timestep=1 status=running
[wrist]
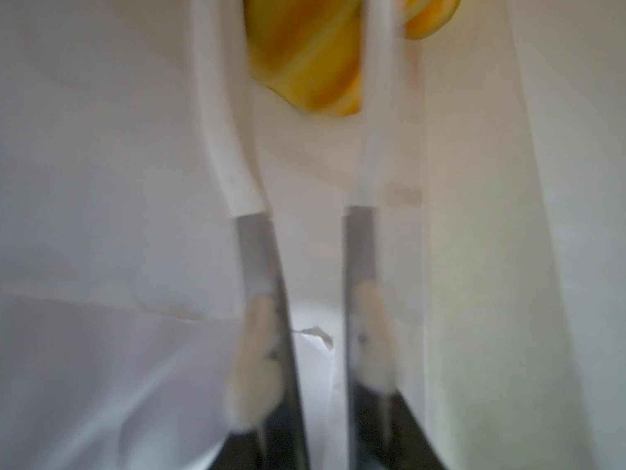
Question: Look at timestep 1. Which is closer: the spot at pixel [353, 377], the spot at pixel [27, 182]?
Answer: spot at pixel [353, 377]

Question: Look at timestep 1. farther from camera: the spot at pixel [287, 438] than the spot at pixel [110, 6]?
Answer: no

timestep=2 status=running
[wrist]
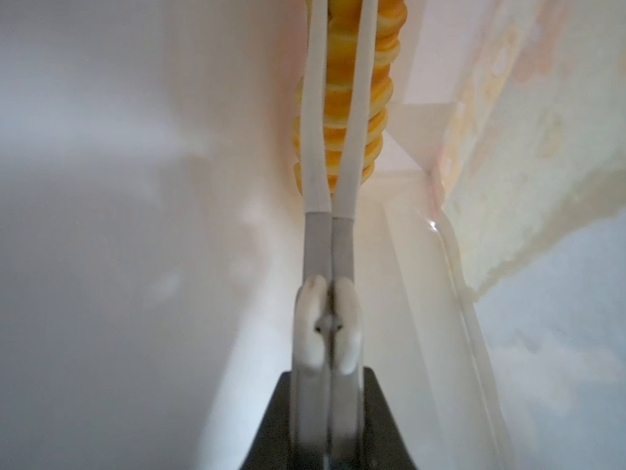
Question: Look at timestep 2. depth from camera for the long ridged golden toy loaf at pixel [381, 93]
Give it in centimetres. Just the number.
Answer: 13.4

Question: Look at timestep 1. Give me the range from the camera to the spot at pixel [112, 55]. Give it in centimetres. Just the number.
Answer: 11.9

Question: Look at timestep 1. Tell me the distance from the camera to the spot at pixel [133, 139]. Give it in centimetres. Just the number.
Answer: 13.2

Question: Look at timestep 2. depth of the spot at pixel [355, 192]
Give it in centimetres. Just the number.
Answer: 8.4

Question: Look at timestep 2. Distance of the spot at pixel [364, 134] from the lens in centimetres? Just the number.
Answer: 8.8

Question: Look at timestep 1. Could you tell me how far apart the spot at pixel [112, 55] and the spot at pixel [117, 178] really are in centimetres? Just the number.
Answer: 4.9

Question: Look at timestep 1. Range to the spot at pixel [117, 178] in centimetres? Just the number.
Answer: 13.3

